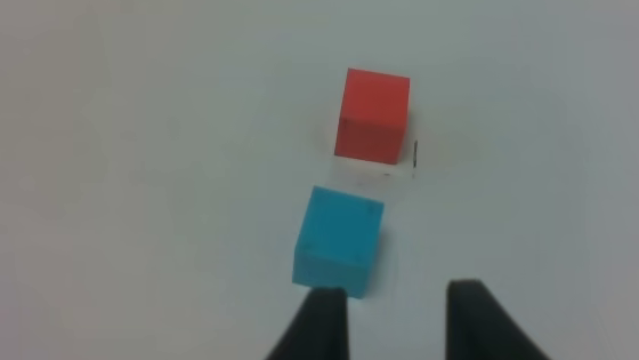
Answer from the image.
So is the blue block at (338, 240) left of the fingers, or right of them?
left
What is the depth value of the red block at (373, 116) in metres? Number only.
0.406
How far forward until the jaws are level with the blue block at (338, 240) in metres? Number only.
0.212
